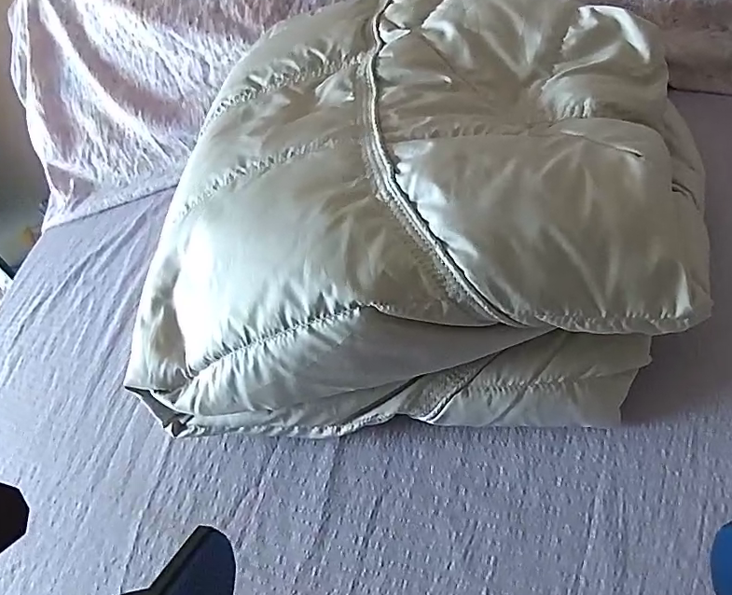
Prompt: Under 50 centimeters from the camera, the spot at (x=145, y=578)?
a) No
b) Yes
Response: b

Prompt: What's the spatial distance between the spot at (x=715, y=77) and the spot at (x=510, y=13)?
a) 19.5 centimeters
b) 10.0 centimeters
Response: a

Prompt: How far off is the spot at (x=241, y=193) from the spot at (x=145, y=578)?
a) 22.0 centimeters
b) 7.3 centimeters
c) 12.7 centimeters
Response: a

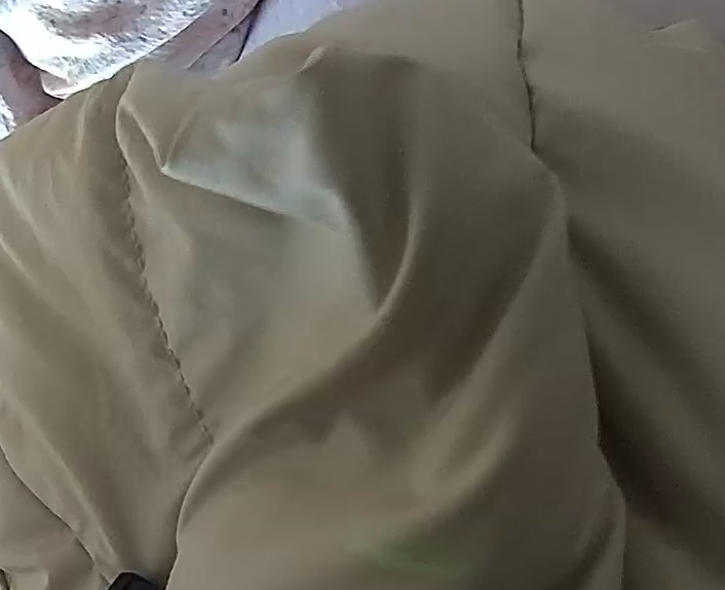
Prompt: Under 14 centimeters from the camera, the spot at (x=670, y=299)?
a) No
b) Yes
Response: b

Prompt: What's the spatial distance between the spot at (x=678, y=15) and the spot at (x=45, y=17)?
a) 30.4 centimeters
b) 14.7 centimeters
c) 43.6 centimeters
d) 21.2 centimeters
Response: a

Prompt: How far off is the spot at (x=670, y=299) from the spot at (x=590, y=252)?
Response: 1.2 centimeters

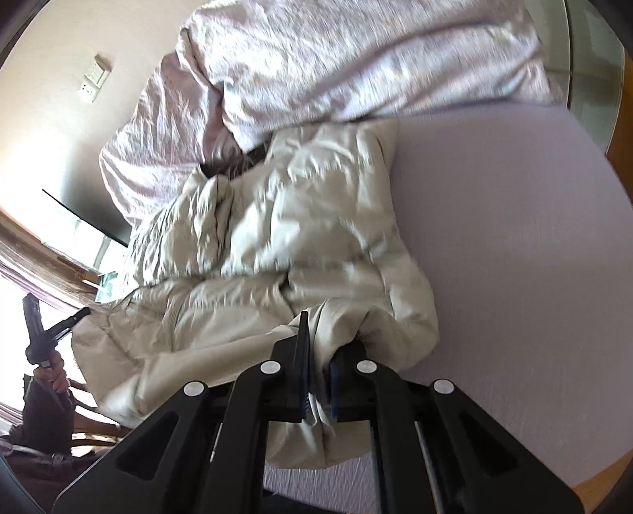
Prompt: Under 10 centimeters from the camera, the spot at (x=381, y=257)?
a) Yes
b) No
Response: b

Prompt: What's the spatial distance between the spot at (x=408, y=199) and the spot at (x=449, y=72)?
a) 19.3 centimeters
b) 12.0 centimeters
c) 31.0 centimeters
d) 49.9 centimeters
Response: a

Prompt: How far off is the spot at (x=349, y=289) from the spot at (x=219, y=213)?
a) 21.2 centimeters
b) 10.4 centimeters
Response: a

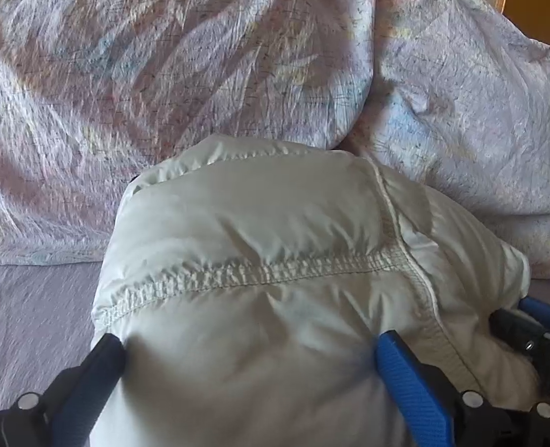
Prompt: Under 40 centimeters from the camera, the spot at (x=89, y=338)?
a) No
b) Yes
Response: b

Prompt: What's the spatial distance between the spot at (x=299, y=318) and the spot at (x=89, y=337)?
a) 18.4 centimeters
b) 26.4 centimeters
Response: a

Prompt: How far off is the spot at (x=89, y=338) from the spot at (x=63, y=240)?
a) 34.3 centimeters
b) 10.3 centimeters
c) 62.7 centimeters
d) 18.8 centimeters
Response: b

